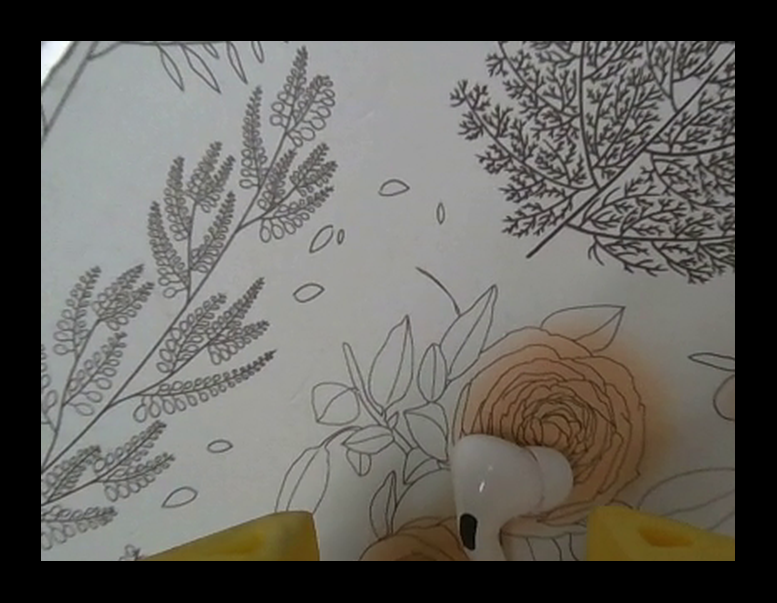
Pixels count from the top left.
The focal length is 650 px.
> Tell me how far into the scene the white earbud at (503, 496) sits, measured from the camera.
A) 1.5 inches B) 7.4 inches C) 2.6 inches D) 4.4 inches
D) 4.4 inches
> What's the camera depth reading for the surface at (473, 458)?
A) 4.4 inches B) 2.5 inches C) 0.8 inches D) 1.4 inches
A) 4.4 inches
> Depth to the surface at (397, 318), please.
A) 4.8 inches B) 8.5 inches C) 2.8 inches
A) 4.8 inches
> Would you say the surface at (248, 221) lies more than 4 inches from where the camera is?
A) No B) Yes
B) Yes
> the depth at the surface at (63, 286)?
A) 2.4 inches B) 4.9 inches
B) 4.9 inches
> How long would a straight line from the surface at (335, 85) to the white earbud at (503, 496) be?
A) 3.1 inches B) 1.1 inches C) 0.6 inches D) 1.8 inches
A) 3.1 inches
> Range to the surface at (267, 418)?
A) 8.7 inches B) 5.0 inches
B) 5.0 inches
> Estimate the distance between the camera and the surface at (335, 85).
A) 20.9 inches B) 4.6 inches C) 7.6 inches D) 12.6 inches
B) 4.6 inches
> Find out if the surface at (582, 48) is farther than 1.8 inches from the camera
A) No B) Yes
B) Yes
